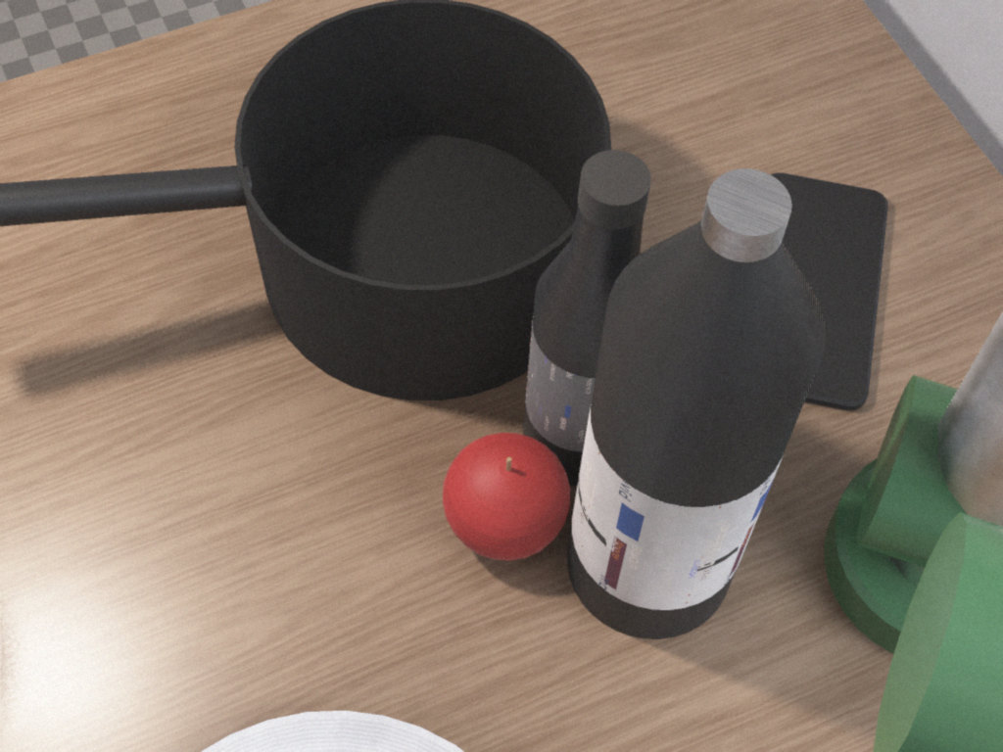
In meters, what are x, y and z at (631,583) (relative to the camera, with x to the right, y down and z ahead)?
(0.063, 0.100, 0.721)

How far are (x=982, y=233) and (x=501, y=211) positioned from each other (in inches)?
11.62

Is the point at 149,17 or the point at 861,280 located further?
the point at 149,17

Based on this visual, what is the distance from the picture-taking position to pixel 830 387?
84.6 centimetres

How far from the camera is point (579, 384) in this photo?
2.384ft

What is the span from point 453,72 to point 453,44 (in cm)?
2.3

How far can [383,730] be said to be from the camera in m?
0.726

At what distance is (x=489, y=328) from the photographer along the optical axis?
78.9 cm

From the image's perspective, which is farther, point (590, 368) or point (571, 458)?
point (571, 458)

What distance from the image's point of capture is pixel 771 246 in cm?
53.2

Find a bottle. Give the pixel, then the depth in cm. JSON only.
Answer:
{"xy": [582, 303], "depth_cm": 68.5}

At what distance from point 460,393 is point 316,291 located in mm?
113

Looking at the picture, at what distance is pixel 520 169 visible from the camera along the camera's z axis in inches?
36.46

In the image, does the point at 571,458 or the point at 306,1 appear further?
the point at 306,1

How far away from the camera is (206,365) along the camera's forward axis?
2.792 feet

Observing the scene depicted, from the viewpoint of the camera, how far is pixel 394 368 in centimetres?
81.4

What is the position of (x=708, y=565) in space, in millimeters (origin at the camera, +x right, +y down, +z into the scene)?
(97, 89, 701)

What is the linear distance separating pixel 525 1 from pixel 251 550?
43.2 centimetres
